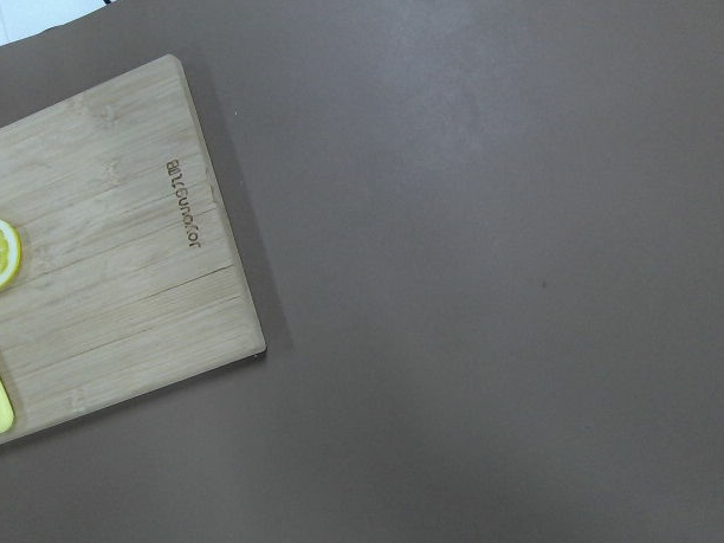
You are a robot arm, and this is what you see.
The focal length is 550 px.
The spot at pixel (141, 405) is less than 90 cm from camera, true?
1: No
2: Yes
2
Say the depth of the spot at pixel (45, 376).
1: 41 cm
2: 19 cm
1
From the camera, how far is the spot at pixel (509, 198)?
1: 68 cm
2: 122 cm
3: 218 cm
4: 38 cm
4
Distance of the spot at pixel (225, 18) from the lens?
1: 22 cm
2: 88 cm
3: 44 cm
3
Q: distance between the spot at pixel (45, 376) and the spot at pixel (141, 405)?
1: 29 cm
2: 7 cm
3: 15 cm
2
